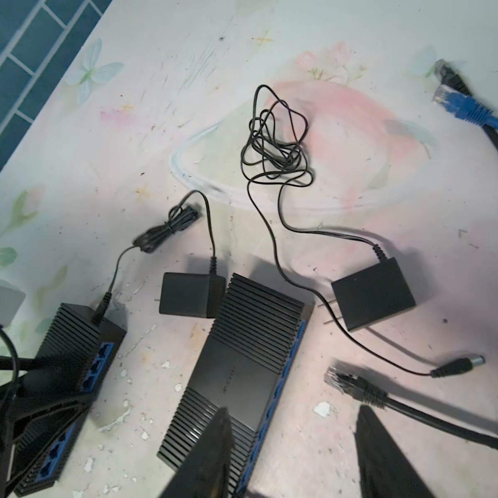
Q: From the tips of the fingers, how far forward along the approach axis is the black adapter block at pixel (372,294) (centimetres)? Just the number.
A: 10.2
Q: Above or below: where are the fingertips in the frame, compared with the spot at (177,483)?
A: above
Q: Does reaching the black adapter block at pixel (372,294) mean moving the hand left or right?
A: right
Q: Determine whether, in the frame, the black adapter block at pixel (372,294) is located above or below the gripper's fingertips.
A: above
